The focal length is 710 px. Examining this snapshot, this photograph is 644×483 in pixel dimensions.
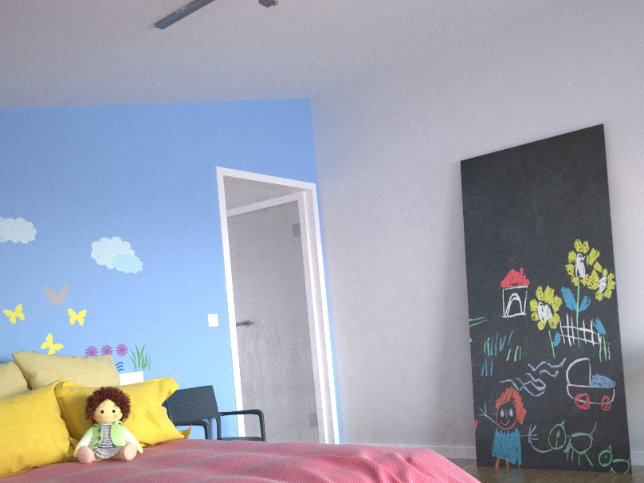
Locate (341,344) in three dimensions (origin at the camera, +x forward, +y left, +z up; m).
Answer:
(5.44, -0.15, -0.80)

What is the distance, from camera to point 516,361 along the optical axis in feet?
14.2

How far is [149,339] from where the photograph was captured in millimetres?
4211

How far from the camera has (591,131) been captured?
4249 mm

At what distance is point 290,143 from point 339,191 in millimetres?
528

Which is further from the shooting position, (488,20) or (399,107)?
(399,107)

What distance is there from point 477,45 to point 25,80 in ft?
9.41

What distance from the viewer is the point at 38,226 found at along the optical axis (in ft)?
12.5

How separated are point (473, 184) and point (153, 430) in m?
2.64

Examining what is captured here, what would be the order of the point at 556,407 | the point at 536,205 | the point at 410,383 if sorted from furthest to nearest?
the point at 410,383 > the point at 536,205 > the point at 556,407

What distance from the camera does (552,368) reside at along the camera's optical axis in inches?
164

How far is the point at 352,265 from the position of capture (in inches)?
213

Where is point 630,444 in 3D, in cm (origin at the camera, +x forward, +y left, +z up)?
(401, -180, -118)

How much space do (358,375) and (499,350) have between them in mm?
1282

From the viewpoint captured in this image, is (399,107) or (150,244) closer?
(150,244)

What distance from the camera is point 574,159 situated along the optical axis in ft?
14.1

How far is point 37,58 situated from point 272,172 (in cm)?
237

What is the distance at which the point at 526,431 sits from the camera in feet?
13.8

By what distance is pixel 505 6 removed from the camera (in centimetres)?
422

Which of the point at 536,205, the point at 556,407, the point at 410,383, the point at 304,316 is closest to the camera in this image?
the point at 556,407

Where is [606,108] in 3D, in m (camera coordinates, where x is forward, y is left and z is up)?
(4.24, -1.69, 0.78)

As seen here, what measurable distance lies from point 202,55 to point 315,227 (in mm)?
2121
